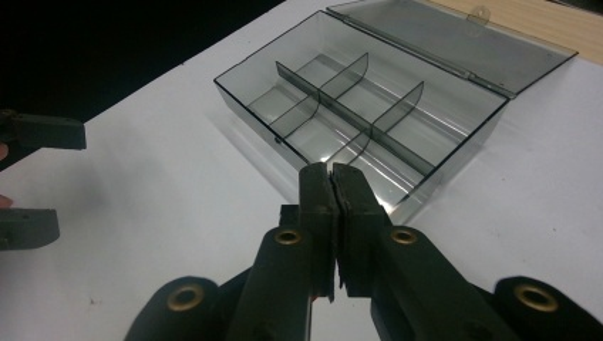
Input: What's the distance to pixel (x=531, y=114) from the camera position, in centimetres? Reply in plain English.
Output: 23.3 cm from the camera.
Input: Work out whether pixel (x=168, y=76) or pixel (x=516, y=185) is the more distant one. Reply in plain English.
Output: Farther: pixel (x=168, y=76)
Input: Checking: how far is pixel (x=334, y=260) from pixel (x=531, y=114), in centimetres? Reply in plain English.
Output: I'd say 23.4 cm.
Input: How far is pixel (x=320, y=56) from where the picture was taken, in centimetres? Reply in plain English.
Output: Pixel (x=320, y=56) sits about 31.2 cm away.
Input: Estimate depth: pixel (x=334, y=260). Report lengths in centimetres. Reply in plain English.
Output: Maybe 8.2 cm.
